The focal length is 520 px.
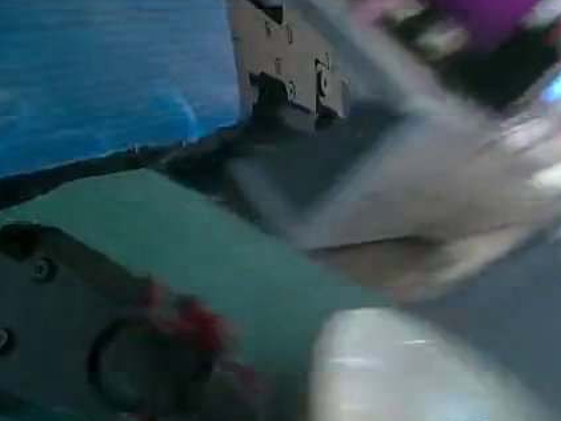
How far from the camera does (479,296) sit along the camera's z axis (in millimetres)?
1114

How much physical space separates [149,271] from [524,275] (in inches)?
36.92

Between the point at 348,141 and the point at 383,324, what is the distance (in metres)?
1.360

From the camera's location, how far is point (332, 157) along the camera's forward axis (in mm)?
1721

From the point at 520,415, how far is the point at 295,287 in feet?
0.644

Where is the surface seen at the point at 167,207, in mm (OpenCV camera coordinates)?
(-84, -2, 382)

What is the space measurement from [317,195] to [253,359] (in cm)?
142.1

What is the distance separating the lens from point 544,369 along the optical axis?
1065 mm

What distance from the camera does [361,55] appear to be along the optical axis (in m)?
1.556

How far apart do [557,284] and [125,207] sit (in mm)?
952

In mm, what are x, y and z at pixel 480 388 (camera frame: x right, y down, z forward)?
(152, 136, 396)

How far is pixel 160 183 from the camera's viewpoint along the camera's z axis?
15.78 inches

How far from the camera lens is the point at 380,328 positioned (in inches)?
14.35

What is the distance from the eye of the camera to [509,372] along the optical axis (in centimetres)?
109.3

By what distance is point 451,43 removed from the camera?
184.4 cm

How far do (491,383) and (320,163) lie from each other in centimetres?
137.4

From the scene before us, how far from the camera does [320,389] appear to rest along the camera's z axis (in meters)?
0.250

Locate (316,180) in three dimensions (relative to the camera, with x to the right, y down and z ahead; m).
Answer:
(0.116, -0.097, 1.748)
